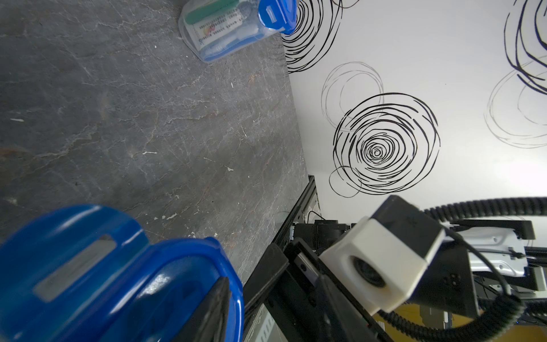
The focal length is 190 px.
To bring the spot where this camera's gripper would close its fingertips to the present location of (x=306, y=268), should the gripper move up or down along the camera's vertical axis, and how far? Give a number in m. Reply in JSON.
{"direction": "down", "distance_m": 0.025}

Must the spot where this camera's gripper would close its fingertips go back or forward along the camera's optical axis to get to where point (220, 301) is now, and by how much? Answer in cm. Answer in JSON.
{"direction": "back", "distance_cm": 1.9}

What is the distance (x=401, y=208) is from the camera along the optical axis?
0.104 meters

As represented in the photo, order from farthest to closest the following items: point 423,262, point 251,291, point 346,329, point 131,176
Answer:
point 131,176 > point 251,291 > point 423,262 > point 346,329

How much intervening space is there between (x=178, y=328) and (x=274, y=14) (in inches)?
10.48

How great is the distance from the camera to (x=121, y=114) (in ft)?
0.632

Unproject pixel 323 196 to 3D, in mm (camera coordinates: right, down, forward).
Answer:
(212, 88, 781)

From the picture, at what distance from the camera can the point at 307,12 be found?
605 millimetres

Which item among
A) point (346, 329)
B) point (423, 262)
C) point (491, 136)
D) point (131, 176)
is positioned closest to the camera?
point (346, 329)

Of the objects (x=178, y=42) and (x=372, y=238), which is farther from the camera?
(x=178, y=42)

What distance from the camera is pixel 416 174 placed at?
24.59 inches

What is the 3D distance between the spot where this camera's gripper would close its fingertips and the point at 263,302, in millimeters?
105

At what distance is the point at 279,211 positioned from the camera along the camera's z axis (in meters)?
0.480

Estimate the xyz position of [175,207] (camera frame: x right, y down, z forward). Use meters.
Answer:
(-0.118, 0.040, 0.235)

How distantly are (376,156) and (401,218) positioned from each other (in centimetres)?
63.2

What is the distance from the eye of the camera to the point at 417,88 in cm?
55.5

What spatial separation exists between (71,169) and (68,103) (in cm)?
5.2

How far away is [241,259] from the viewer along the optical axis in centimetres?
33.5

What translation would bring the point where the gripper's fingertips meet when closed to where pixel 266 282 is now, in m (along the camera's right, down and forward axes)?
(-0.004, 0.023, 0.043)

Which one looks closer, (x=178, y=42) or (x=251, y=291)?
(x=251, y=291)

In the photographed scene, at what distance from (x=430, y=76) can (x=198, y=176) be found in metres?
0.662

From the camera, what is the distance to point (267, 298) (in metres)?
0.176

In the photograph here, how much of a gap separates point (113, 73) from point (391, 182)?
753 mm

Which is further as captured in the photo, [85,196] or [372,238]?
[85,196]

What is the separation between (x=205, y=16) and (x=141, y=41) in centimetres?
8.3

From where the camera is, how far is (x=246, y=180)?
1.219 ft

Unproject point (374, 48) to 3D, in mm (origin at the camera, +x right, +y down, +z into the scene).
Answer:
(307, -346, 566)
